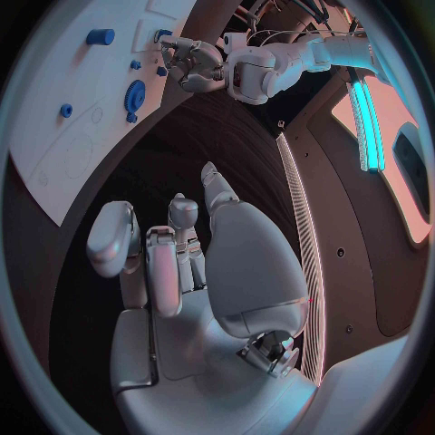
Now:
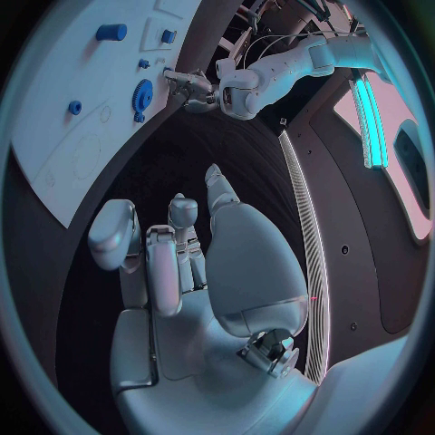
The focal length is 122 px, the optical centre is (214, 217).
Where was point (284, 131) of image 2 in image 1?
[281, 134]
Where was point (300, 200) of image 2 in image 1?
[296, 203]
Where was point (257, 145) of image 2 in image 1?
[254, 147]
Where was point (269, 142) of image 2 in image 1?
[266, 144]
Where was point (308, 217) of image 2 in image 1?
[304, 221]
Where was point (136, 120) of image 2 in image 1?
[128, 120]
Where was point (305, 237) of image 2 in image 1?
[301, 241]
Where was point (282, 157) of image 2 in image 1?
[279, 159]
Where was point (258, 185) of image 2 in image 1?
[254, 187]
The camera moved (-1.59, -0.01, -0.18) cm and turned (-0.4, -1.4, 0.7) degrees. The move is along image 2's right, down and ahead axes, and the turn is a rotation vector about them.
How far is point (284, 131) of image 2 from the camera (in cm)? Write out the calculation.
Match in image 1: (281, 134)
Lens distortion: too large to triangulate
Depth ≈ 265.0 cm
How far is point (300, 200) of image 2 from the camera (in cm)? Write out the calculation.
Match in image 1: (296, 203)
Lens distortion: too large to triangulate
Depth ≈ 157.4 cm
